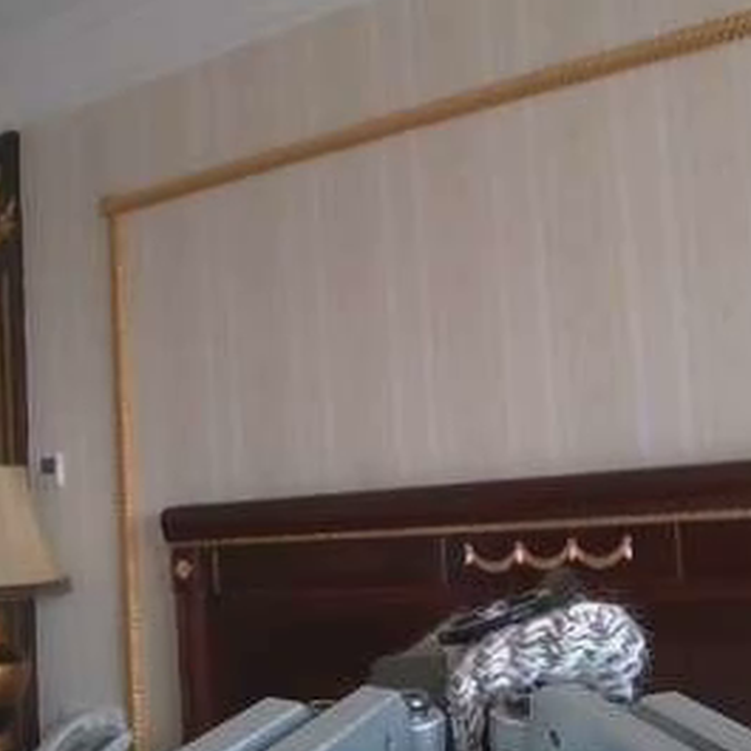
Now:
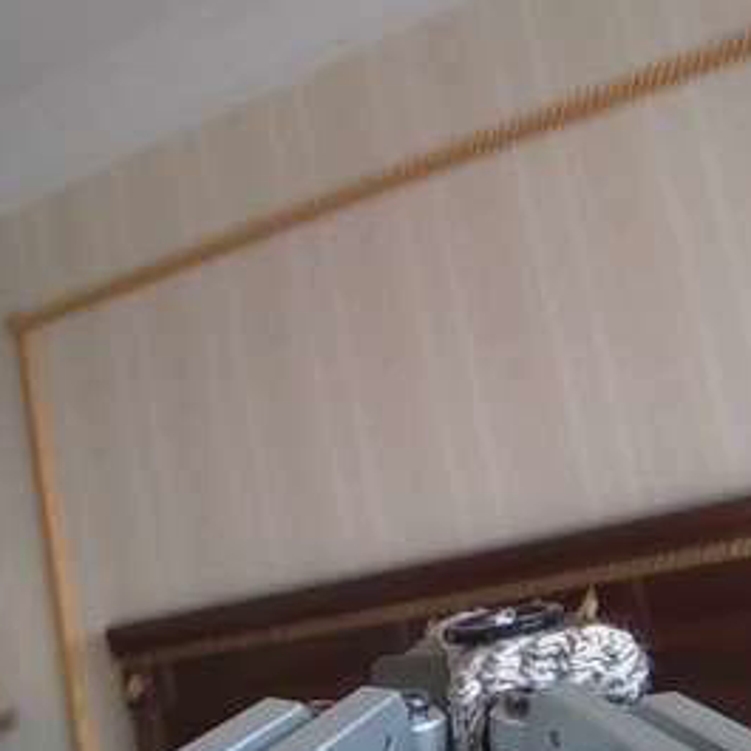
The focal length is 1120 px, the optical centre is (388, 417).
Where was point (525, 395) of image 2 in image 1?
[592, 331]
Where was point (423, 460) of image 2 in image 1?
[483, 385]
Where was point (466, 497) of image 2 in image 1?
[520, 426]
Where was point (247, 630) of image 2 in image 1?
[294, 530]
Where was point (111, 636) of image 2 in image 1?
[166, 519]
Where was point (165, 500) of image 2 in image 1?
[232, 394]
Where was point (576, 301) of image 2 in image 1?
[655, 242]
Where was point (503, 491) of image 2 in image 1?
[557, 425]
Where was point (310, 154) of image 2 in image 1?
[409, 64]
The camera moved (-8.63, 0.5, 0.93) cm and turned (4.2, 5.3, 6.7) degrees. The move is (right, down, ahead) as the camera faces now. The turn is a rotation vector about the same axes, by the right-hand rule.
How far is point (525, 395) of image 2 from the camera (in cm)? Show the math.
Match in image 1: (592, 331)
Lens distortion: small
Corrected for the turn = (592, 331) rotated by (-4.2, -5.3, -6.7) degrees = (480, 397)
Parallax in x = 480 − 525 = -45 px
Pixels from centre = 480 − 388 = 92 px
Depth = (focal length × move right − pixels from centre × move ahead) / parallax = (1120 × (-8.63) − 92 × 0.93) / (-45) = (-9665.6 − 85.56) / (-45) = -9751.16 / (-45) = 216.7 cm
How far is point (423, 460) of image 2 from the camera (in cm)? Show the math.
Match in image 1: (483, 385)
Lens distortion: small
Corrected for the turn = (483, 385) rotated by (-4.2, -5.3, -6.7) degrees = (380, 462)
Parallax in x = 380 − 423 = -43 px
Pixels from centre = 380 − 388 = -8 px
Depth = (focal length × move right − pixels from centre × move ahead) / parallax = (1120 × (-8.63) − (-8) × 0.93) / (-43) = (-9665.6 − (-7.44)) / (-43) = -9658.16 / (-43) = 224.6 cm
